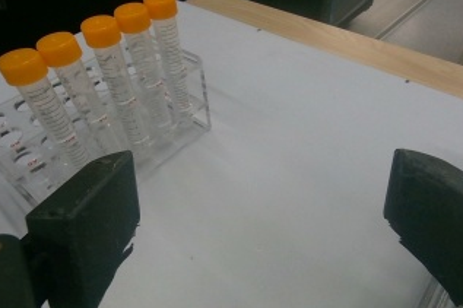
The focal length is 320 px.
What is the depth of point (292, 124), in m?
0.298
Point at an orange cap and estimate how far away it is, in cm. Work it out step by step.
Location: (21, 64)
Opposite edges: (3, 76), (41, 57)
Span in the image = sqrt((41 - 3)^2 + (76 - 57)^2) = 42 px
Actual span: about 2.0 cm
Depth = focal length * actual span / span in the image = 320 * 2.0 / 42 = 15.2 cm
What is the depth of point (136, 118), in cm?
23.0
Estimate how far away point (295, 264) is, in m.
0.210
